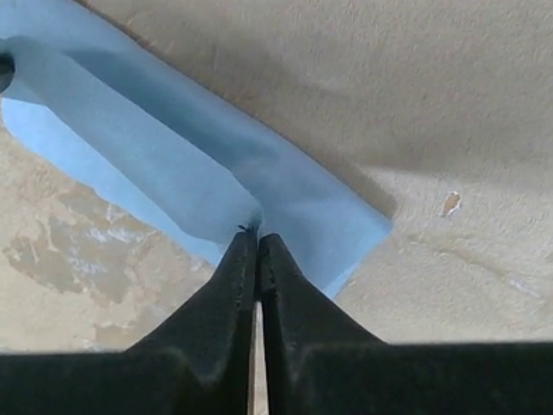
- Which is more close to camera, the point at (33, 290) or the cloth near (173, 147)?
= cloth near (173, 147)
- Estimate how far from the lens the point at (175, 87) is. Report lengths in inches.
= 6.5
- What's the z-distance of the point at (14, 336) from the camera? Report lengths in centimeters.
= 26.7
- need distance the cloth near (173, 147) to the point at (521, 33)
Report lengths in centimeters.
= 9.6
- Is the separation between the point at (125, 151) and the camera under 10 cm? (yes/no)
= No
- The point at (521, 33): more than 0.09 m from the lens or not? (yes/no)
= Yes
